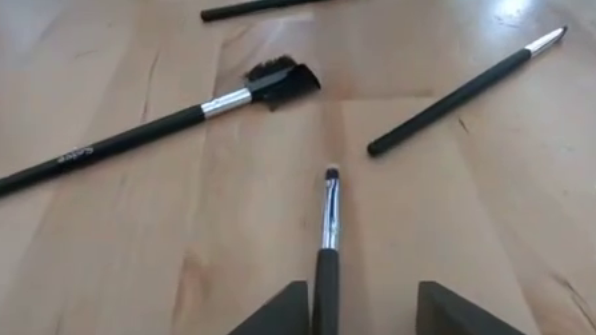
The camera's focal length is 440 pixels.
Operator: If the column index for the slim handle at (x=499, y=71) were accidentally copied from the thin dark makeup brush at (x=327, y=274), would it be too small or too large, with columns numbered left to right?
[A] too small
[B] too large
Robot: [A]
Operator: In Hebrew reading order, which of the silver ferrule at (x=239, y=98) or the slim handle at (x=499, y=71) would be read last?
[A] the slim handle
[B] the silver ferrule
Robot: [B]
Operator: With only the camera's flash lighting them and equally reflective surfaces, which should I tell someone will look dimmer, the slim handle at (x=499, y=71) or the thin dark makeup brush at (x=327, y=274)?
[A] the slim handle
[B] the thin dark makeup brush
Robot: [A]
